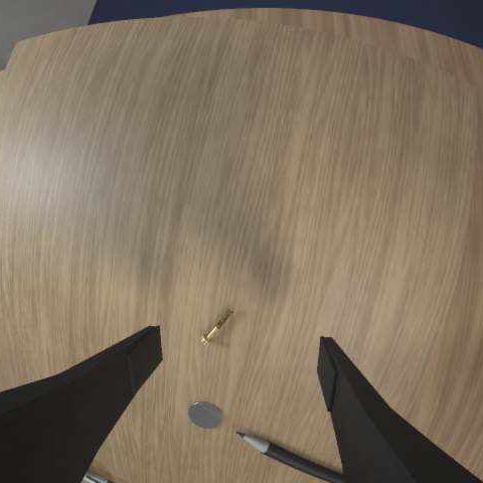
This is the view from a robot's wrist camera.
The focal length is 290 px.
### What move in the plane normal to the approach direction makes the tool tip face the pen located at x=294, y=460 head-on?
30 mm to the right; 112 mm down

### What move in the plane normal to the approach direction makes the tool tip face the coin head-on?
31 mm to the left; 76 mm down

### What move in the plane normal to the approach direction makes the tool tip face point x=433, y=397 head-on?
132 mm to the right; 74 mm down

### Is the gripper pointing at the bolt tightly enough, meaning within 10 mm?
nope

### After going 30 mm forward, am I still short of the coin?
yep

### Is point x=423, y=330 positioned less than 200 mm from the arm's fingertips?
yep

